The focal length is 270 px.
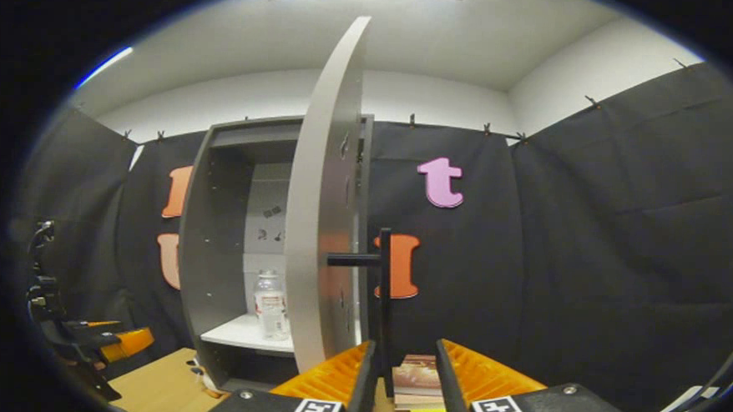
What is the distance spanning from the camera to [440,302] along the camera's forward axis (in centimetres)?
91.8

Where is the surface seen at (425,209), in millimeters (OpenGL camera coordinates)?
(230, -15, -1023)

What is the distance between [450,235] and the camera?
0.991m

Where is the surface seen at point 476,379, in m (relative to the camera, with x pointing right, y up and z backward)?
(0.042, -0.077, -0.077)

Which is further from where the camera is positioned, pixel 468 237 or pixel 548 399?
pixel 468 237

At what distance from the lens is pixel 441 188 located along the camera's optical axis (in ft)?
3.452

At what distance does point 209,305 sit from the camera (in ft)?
1.919

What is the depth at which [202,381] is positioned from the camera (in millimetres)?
495

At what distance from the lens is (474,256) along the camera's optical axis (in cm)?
96.5

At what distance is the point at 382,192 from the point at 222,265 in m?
0.655

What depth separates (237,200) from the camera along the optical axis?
0.804 meters

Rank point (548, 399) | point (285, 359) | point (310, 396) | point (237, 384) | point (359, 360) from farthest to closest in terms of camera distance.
point (285, 359)
point (237, 384)
point (359, 360)
point (310, 396)
point (548, 399)

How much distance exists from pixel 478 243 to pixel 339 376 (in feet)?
3.286

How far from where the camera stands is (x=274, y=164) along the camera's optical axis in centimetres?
93.7

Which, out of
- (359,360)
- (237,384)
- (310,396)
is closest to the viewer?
(310,396)

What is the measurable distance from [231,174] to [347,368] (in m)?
0.792

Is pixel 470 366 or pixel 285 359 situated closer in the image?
pixel 470 366

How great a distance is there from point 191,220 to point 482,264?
3.304ft

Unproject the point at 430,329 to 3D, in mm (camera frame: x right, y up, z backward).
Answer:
(236, -532, -890)

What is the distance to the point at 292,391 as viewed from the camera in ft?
0.253

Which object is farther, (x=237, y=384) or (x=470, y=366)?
(x=237, y=384)

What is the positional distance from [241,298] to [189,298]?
31.6cm
